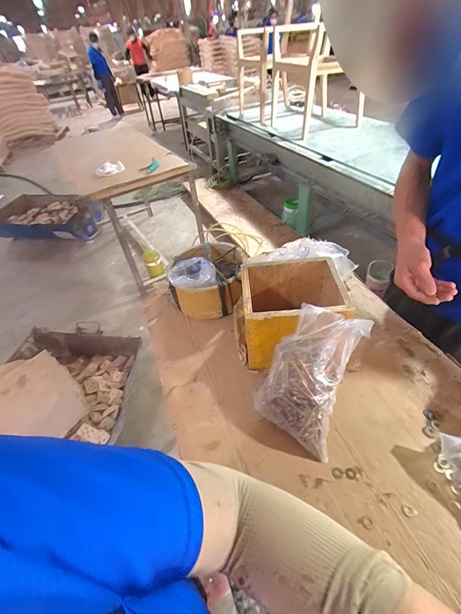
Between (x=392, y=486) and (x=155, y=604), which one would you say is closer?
(x=155, y=604)

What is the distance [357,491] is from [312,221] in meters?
2.301

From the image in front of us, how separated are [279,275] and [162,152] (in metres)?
1.769

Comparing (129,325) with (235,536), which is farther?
(129,325)

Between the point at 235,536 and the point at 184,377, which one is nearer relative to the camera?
the point at 235,536

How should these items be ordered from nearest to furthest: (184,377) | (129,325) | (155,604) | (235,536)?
(155,604), (235,536), (184,377), (129,325)

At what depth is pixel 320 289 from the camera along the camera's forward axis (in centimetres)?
74.6

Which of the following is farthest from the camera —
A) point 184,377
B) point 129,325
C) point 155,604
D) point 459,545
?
point 129,325

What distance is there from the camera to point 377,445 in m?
0.552

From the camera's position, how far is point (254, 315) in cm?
57.2

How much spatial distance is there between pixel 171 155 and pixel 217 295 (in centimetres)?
167.4

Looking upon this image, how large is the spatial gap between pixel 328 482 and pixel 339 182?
2035mm

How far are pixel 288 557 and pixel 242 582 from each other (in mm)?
45

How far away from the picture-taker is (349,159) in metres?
2.091

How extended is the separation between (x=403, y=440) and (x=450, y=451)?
0.072 metres

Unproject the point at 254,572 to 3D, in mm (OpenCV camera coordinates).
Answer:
(18, 193, 215)

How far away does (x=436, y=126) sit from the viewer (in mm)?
646

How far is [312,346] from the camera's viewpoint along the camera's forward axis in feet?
1.874

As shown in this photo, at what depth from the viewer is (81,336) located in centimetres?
166.5

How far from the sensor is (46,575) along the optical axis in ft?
0.441

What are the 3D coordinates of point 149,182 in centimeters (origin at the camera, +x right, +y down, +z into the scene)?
(-47.6, -73.9, 175.8)

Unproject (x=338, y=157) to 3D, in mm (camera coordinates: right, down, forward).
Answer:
(770, -1073, 2126)

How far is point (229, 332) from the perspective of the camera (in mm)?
785
